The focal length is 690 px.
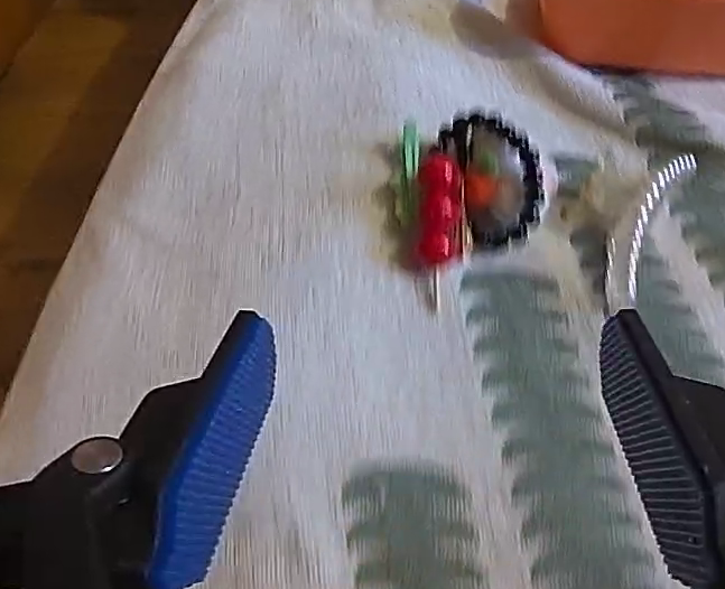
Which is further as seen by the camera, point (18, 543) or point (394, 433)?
point (394, 433)

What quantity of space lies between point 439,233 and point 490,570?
0.145m

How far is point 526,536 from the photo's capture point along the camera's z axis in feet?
0.780

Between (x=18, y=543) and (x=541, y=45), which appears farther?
(x=541, y=45)

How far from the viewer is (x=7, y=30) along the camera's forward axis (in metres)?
0.986

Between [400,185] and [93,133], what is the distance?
34.10 inches

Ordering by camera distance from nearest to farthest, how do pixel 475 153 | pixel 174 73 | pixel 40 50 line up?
pixel 475 153 < pixel 174 73 < pixel 40 50

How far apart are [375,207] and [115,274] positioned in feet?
0.437

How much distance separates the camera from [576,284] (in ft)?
1.000

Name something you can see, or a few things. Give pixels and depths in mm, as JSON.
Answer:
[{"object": "red beads", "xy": [436, 217], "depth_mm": 302}, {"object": "bin", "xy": [679, 2], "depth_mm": 339}]

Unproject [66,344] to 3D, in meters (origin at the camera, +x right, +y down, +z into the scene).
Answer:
(-0.139, 0.028, 0.308)

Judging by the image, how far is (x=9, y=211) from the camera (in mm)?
946

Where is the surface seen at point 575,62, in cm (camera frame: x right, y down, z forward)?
(13.4, -14.4, 40.3)

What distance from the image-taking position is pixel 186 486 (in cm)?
8.1

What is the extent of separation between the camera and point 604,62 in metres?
0.395

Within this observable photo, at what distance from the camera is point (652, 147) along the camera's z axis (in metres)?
0.353

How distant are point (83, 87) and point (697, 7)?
3.484ft

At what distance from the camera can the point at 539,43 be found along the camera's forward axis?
40.8 centimetres
